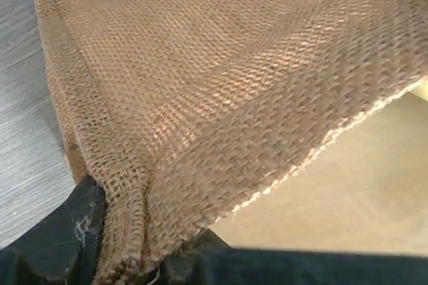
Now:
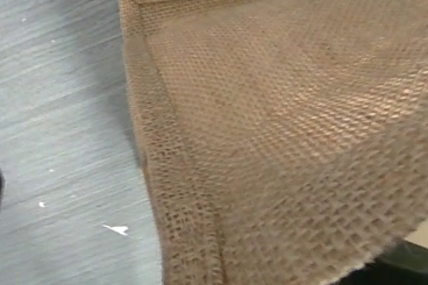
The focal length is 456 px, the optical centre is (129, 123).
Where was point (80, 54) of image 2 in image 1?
out of view
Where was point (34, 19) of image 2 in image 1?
out of view
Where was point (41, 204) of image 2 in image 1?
out of view
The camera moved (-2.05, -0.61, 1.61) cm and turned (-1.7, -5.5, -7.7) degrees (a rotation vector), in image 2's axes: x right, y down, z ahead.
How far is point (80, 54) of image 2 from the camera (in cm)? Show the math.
Same point in image 1: out of view, so can't triangulate
Depth by eye ≈ 29.7 cm
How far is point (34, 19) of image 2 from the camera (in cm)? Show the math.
Same point in image 1: out of view, so can't triangulate
Depth by eye ≈ 28.2 cm
